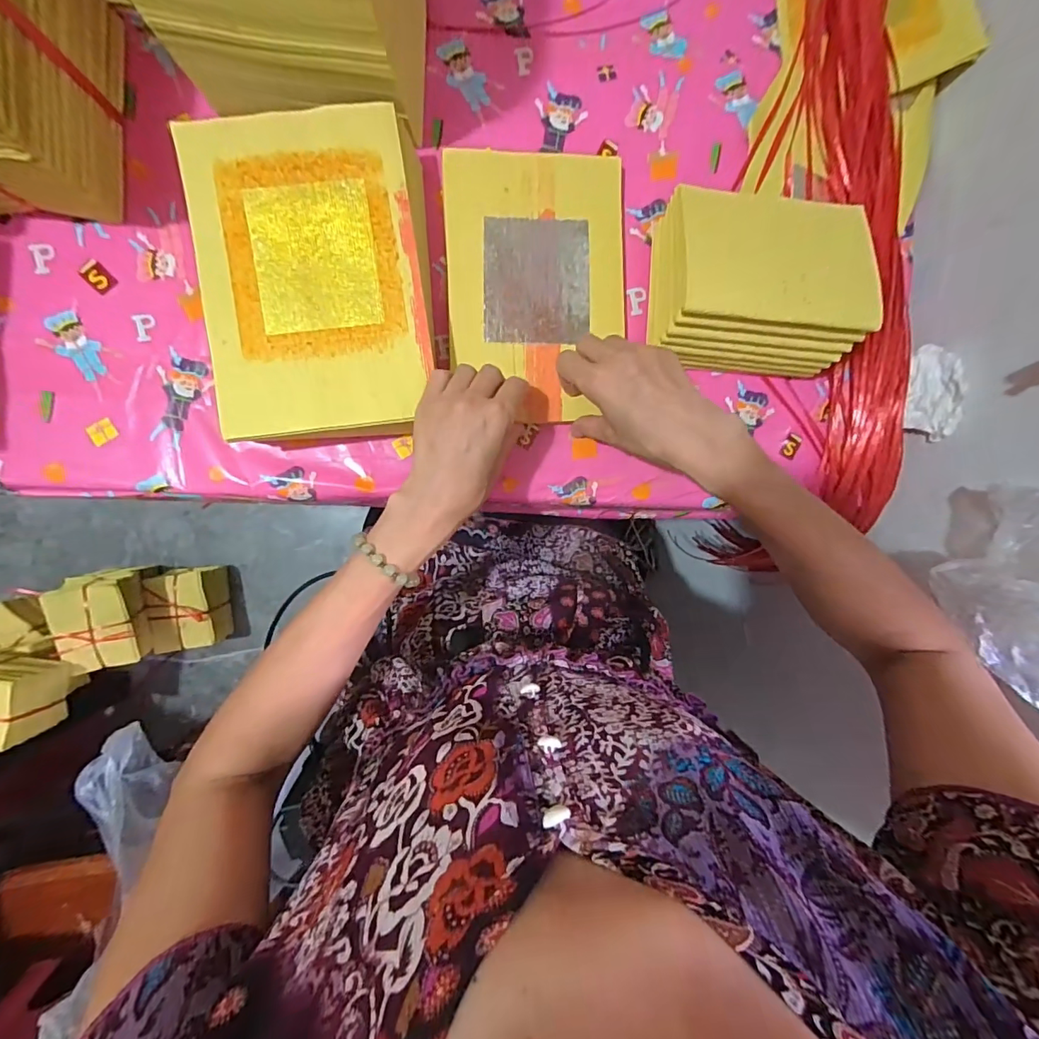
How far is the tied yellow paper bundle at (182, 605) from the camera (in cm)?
107.6
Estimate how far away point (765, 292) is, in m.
0.35
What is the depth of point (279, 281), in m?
0.35
